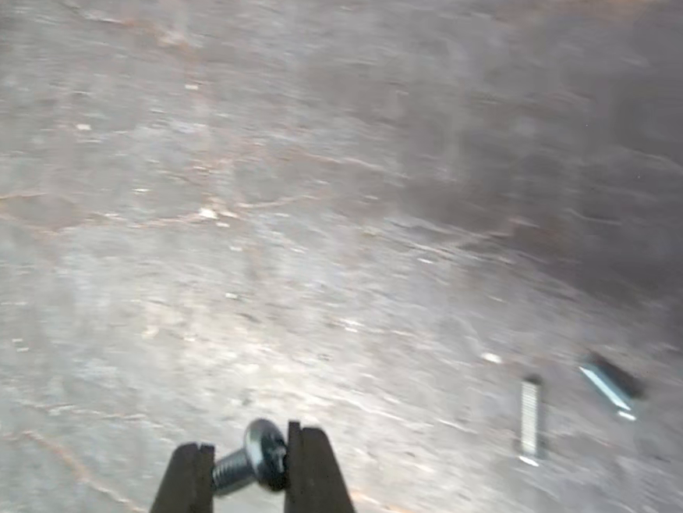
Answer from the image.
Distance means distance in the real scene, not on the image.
- Please estimate how far point [429, 473] lies from point [52, 258]. Roughly is fine.
- 178 mm.
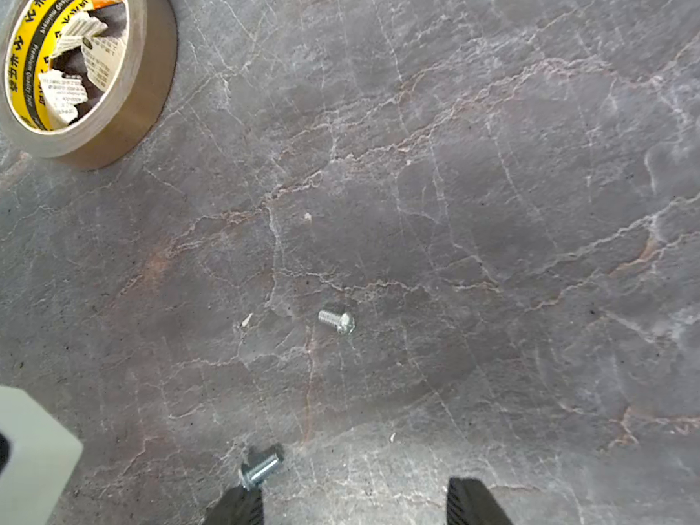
- Please estimate how far point [434, 182] lies from point [650, 216]. Roughly is fine.
- 71 mm.
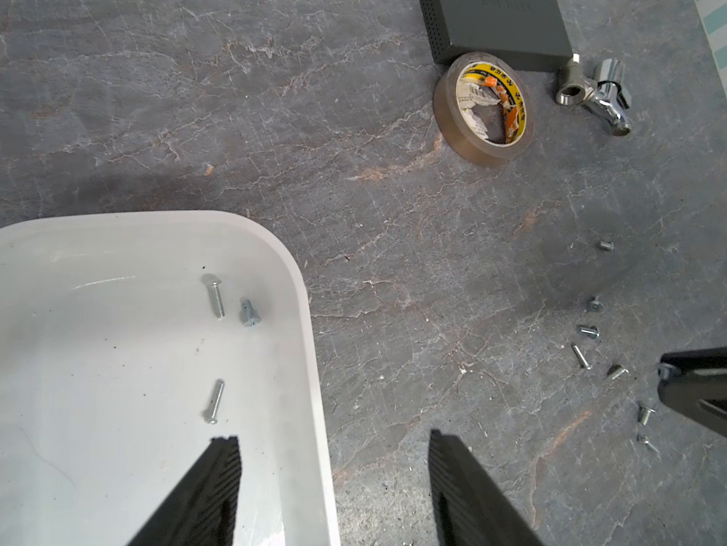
- Please estimate how far point [440, 529] lies from point [359, 85]. Roughly is fine.
- 299 mm.
